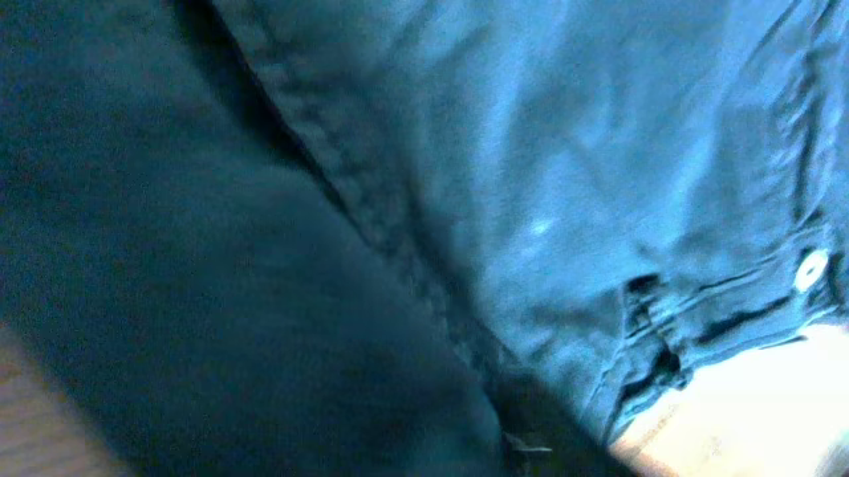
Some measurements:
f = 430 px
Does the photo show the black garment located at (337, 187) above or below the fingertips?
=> above
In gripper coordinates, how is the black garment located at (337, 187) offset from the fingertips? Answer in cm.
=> 1.8 centimetres to the left, 4.1 centimetres up and 1.7 centimetres forward
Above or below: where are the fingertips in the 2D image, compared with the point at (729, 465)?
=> above
